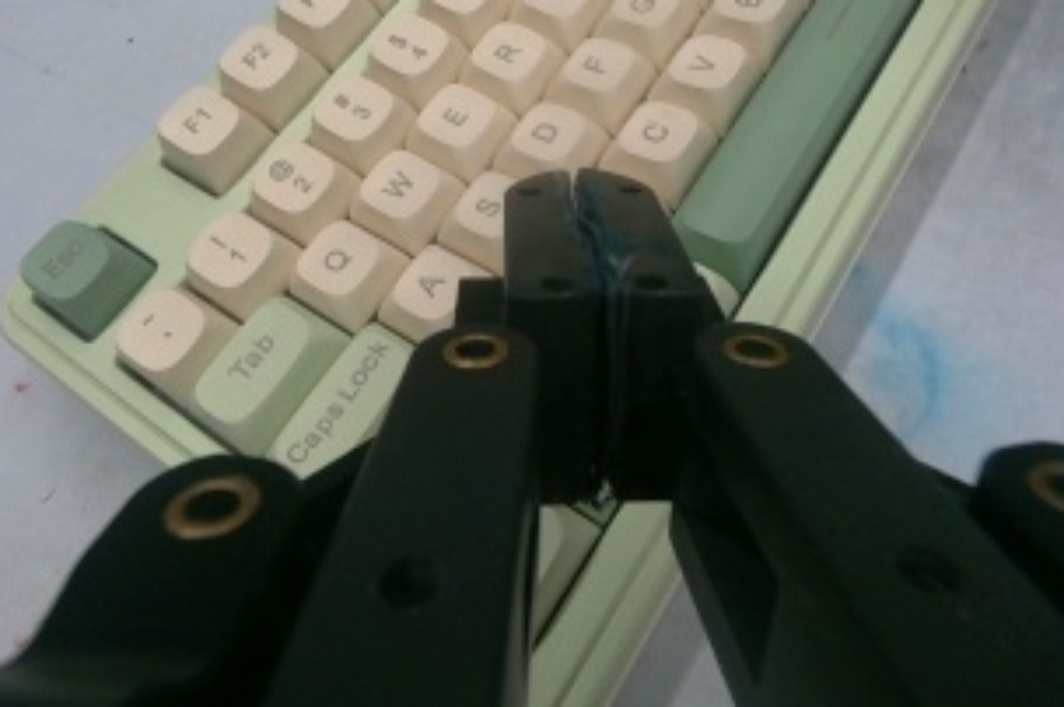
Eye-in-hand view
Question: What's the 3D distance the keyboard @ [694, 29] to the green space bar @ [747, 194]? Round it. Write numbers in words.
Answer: five centimetres

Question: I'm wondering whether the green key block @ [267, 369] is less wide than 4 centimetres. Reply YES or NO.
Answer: YES

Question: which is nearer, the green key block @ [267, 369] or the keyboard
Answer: the green key block

